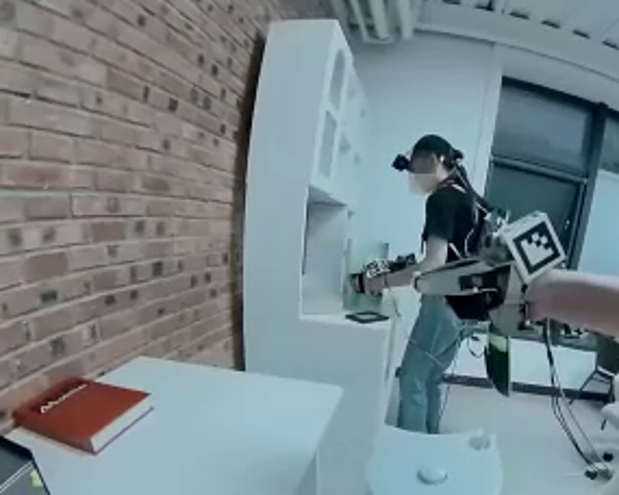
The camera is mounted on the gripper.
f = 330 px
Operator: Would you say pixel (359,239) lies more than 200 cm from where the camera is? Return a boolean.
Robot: True
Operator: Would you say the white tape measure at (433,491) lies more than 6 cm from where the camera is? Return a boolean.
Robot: True
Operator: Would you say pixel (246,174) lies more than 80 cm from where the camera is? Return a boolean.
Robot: True
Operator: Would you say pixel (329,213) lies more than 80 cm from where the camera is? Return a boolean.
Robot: True
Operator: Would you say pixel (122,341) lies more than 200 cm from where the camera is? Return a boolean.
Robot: False
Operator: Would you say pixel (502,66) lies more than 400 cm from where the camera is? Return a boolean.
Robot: False
